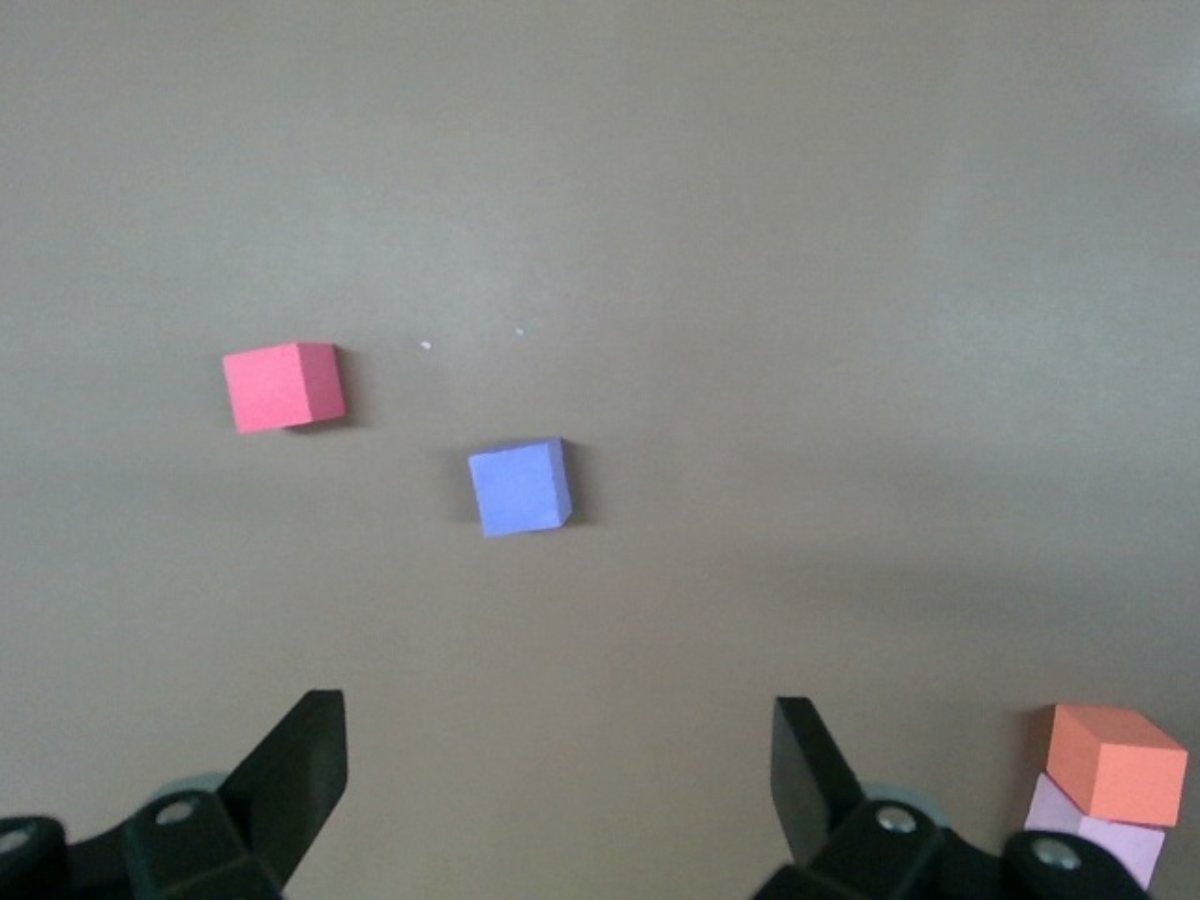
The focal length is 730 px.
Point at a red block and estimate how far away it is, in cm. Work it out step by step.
Location: (285, 385)
Edges: (229, 396), (337, 376)
Apparent size = sqrt((337 - 229)**2 + (396 - 376)**2) = 110 px
Actual size ~ 8.0 cm
Depth = focal length * actual size / apparent size = 730 * 8.0 / 110 = 53.1 cm
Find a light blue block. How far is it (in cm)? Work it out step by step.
Location: (522, 495)
Edges: (514, 447), (529, 532)
Apparent size = sqrt((529 - 514)**2 + (532 - 447)**2) = 86 px
Actual size ~ 6.4 cm
Depth = focal length * actual size / apparent size = 730 * 6.4 / 86 = 54.3 cm
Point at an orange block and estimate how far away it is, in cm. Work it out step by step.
Location: (1114, 760)
Edges: (1108, 818), (1125, 710)
Apparent size = sqrt((1125 - 1108)**2 + (818 - 710)**2) = 109 px
Actual size ~ 8.5 cm
Depth = focal length * actual size / apparent size = 730 * 8.5 / 109 = 56.9 cm
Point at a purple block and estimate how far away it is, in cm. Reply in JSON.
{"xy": [1135, 844], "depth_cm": 52.8}
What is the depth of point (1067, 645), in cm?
57.5
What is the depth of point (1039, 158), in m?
0.532
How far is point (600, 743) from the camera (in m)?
0.619
